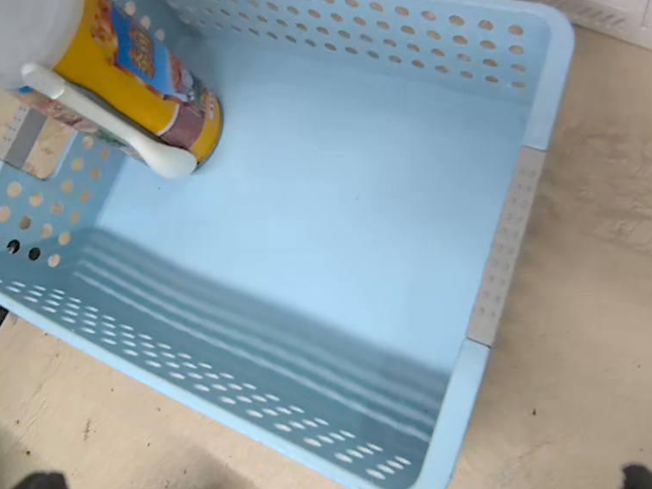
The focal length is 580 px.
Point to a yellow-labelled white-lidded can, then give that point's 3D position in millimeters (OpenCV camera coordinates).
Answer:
(97, 62), at (-117, -88, 295)

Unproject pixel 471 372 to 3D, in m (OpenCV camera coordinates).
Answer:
(0.057, 0.045, 0.232)

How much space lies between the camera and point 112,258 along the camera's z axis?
15.99 inches

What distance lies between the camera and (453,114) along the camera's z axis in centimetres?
35.1

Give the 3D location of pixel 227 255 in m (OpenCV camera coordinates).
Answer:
(-0.063, 0.005, 0.378)

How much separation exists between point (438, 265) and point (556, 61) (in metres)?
0.12

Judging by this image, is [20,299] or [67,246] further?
[67,246]

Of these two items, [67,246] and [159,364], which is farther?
[67,246]

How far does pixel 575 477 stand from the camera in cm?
28.7

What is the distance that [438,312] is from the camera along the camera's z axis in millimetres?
326

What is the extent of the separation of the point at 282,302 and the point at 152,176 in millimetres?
135

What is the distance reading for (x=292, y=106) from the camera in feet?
1.28

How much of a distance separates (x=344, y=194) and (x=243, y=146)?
0.268 feet

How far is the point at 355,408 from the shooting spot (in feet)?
1.08

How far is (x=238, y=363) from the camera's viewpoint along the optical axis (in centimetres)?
35.2

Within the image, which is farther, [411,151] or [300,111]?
[300,111]

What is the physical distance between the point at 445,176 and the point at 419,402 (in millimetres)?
120

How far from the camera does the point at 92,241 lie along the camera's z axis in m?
0.41
